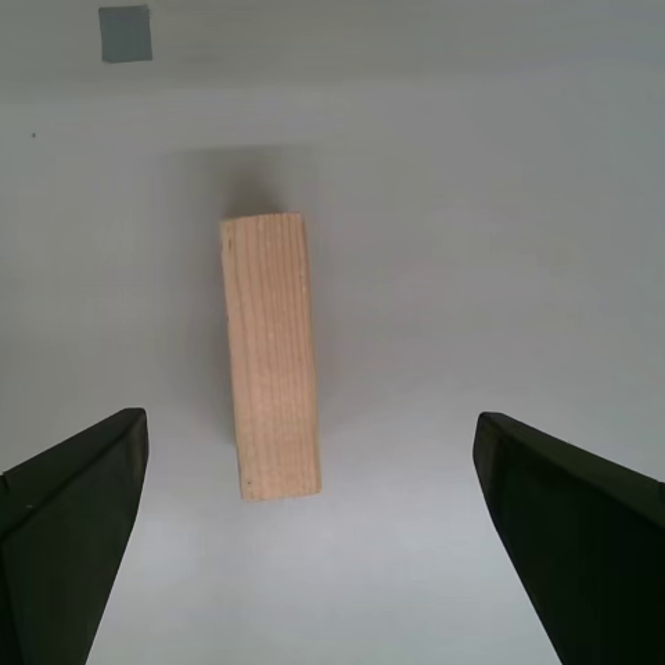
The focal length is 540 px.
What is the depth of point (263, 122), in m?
0.27
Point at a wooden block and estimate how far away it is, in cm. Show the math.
Location: (263, 248)
Opposite edges: (261, 216), (283, 497)
Size in pixels = √((283 - 261)² + (497 - 216)²) = 282 px
Actual size ≈ 12.1 cm
Distance = focal length · actual size / size in pixels = 540 · 12.1 / 282 = 23.2 cm
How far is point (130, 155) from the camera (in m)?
0.27
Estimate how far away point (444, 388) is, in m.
0.30
